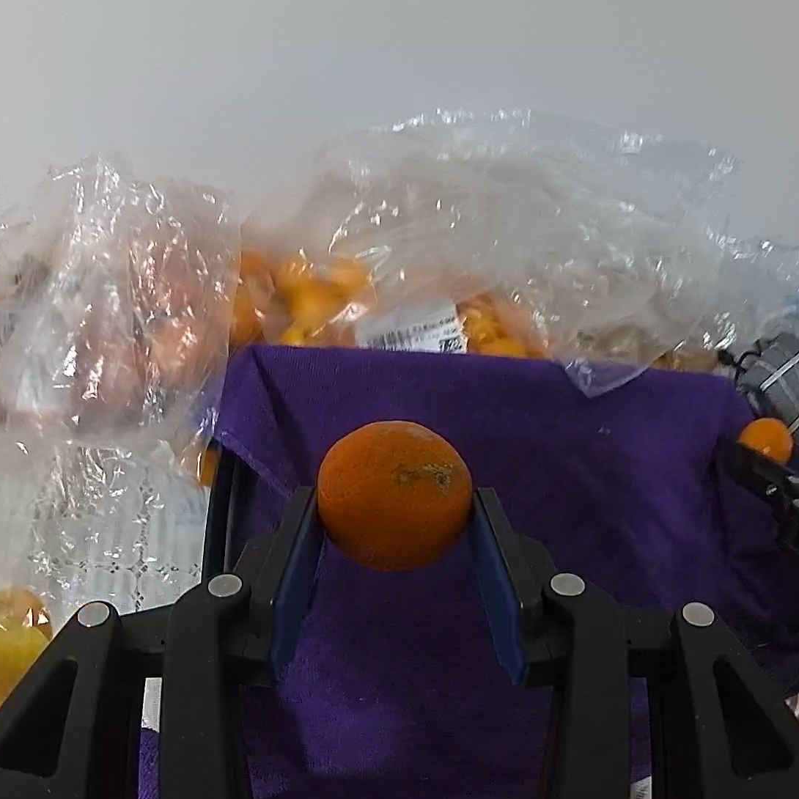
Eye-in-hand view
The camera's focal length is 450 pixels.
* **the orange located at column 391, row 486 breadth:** 3.8cm
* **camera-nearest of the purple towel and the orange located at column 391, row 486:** the orange
